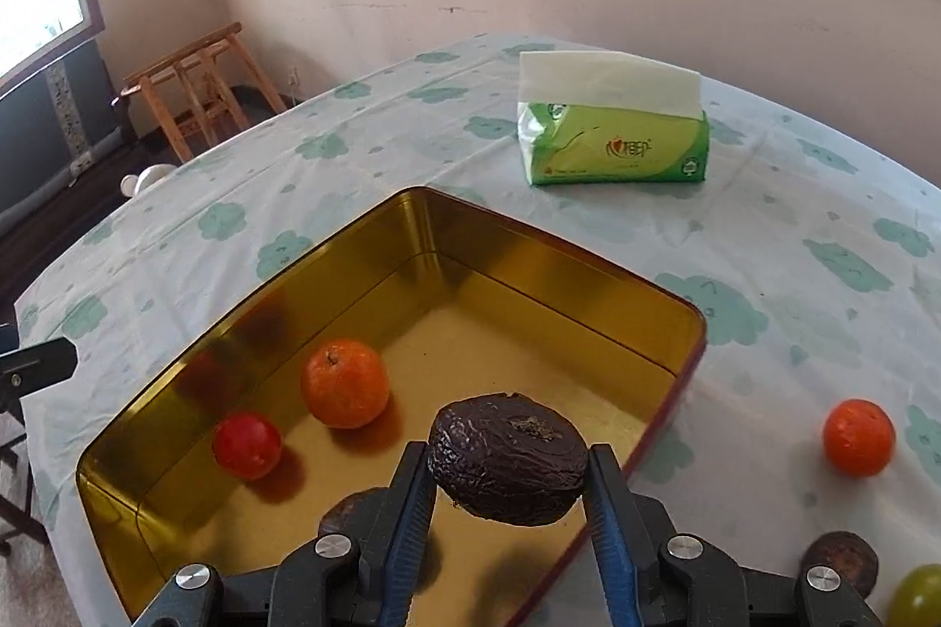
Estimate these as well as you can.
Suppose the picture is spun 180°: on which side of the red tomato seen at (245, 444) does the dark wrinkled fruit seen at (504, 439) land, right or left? left
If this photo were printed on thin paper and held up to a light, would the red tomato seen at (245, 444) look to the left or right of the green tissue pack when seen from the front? left
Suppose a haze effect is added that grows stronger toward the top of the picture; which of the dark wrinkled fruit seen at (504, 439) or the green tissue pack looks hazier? the green tissue pack
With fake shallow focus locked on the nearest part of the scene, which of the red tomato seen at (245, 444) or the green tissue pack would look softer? the green tissue pack
